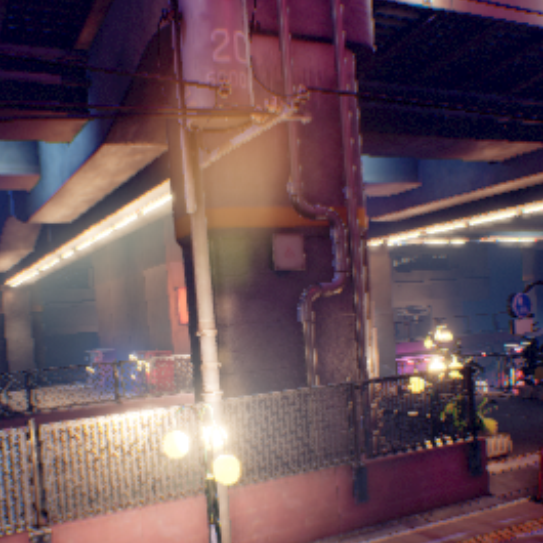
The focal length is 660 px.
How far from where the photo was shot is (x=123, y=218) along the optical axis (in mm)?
18255

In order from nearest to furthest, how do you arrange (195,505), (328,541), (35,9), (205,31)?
1. (205,31)
2. (195,505)
3. (328,541)
4. (35,9)

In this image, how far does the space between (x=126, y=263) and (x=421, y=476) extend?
25.3 m

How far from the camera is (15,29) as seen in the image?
43.8 feet

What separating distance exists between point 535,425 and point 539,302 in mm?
47700

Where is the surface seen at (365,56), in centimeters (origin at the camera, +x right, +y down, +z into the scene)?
(165, -384, 1257)

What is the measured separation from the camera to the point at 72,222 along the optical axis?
21683 millimetres

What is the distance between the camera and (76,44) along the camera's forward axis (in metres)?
13.5

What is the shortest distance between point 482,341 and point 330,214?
34808 millimetres

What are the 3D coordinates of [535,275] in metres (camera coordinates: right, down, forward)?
(23.21, 0.72, 60.48)

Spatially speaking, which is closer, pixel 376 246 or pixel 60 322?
pixel 376 246

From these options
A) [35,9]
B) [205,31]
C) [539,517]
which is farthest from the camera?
[35,9]

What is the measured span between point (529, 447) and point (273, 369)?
6.31 meters

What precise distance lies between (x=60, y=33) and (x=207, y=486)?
10747 millimetres

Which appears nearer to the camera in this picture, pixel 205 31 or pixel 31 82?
pixel 205 31

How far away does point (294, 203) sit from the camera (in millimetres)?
11052

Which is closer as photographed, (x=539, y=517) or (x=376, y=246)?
(x=539, y=517)

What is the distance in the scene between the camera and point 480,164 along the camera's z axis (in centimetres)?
2320

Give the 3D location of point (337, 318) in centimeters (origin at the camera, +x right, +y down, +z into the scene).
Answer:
(110, 88, 1156)

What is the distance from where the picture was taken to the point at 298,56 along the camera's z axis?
1162 cm

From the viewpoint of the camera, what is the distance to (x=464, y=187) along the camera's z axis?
78.1ft

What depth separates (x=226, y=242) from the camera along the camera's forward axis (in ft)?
35.0

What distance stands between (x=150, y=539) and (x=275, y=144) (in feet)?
21.6
